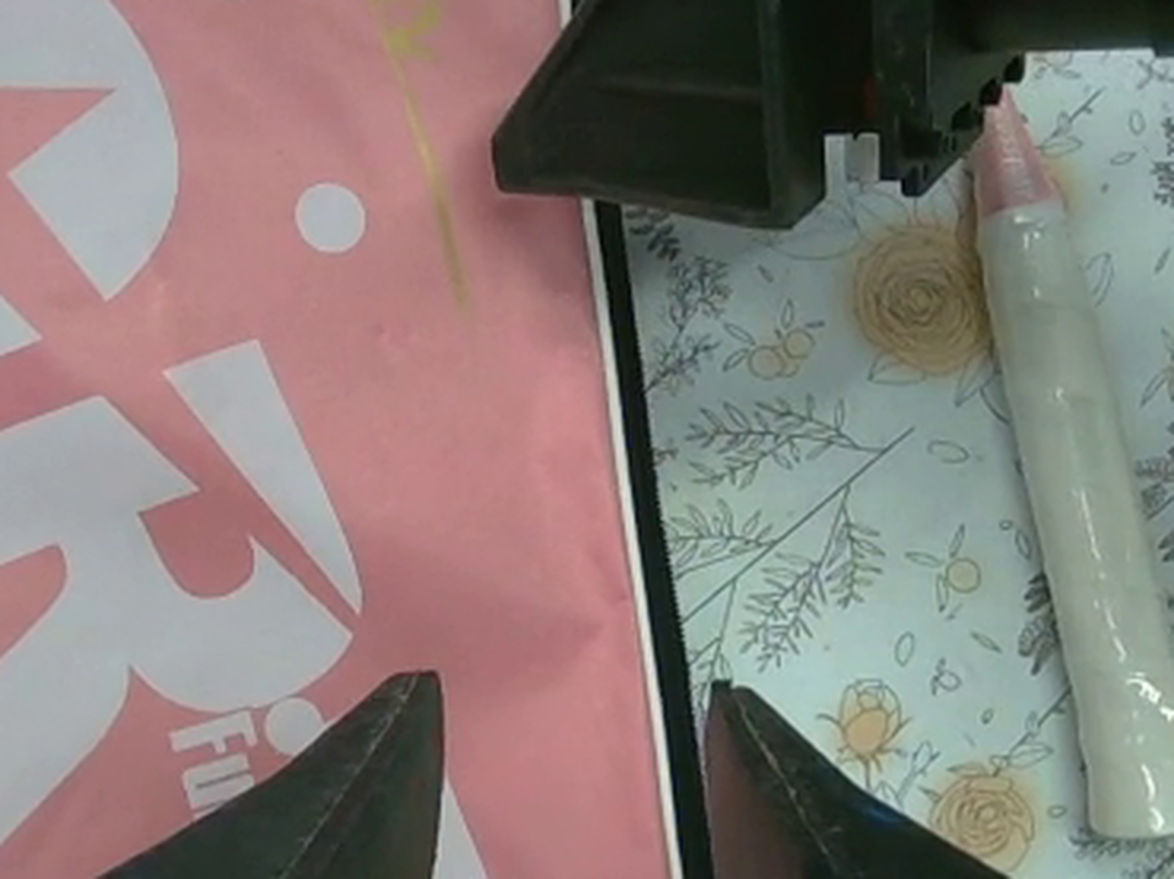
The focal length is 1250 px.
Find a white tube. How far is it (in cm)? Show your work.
Position in the image: (1134, 715)
Endpoints: (1027, 485), (1129, 459)
Apparent size = √((1129 - 1027)² + (485 - 459)²) = 105 px
Real size ≈ 2.5 cm
Distance = focal length × real size / apparent size = 1250 × 2.5 / 105 = 29.8 cm
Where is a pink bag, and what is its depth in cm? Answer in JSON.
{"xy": [147, 382], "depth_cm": 27.1}
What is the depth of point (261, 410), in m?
0.279
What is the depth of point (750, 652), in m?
0.322
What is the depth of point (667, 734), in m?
0.301
